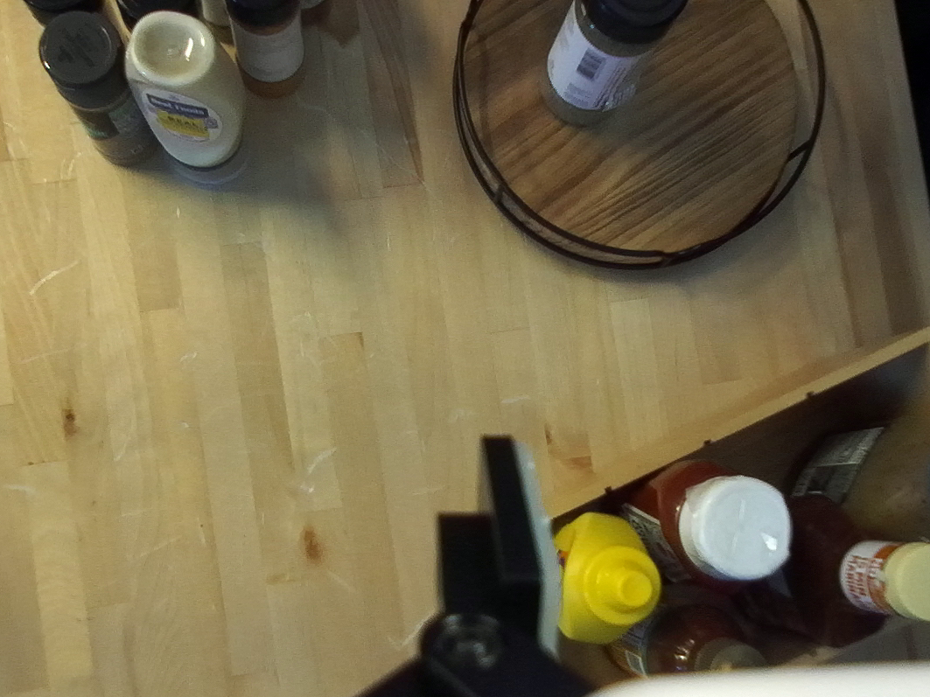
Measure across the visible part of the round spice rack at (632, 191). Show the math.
Real size ~ 24.7 cm
Opposite edges: (458, 134), (818, 134)
Apparent size = 818 - 458 = 360 px
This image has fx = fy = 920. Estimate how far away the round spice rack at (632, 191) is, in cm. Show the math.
Distance = focal length * real size / apparent size = 920 * 24.7 / 360 = 63.1 cm
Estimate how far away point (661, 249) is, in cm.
60.0
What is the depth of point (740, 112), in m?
0.610
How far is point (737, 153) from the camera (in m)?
0.608
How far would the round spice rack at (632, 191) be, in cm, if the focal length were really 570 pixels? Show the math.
Distance = focal length * real size / apparent size = 570 * 24.7 / 360 = 39.1 cm
